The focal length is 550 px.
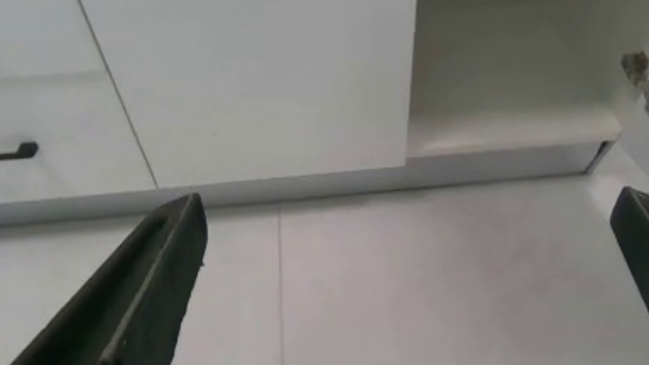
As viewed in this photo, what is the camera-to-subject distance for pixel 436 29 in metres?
1.121

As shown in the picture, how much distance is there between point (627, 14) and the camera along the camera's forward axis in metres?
0.868

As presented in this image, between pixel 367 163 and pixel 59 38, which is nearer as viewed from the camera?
pixel 59 38

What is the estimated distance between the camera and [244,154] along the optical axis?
0.846 meters

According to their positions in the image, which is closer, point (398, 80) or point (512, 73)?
point (398, 80)

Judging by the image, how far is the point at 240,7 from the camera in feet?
2.243

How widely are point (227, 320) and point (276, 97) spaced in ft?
1.104

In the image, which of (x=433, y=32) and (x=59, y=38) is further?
(x=433, y=32)

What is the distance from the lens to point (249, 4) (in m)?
0.681

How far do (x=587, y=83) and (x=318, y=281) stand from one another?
600 millimetres

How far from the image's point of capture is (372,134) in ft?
2.743

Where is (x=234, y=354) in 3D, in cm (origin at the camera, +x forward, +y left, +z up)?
(79.3, 12.9, -24.8)

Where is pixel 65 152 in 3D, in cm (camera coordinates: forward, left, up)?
(82.1, 36.3, 3.9)

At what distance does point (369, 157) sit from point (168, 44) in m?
0.330

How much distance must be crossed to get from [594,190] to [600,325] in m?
0.289

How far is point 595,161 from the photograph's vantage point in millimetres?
1000

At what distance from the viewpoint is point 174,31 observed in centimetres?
70.0

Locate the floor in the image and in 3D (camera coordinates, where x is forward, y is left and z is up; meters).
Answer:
[392,330], at (0.802, -0.102, -0.219)
